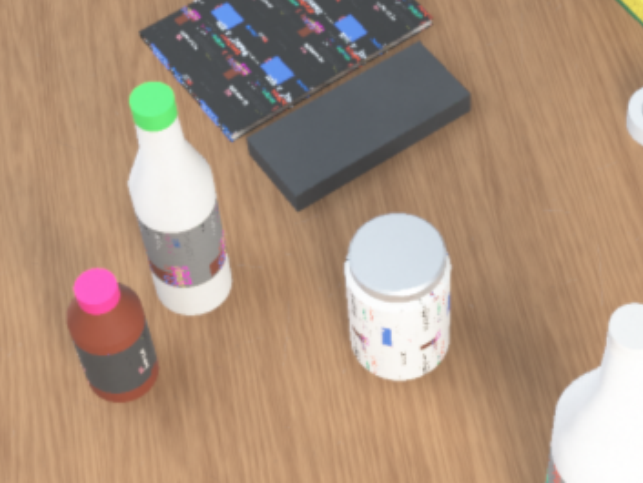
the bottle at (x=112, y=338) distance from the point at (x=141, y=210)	0.09m
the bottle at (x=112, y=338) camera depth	1.15m
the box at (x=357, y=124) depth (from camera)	1.33m
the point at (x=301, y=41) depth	1.40m
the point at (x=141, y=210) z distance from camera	1.16m
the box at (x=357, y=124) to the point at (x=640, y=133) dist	0.23m
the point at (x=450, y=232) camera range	1.29m
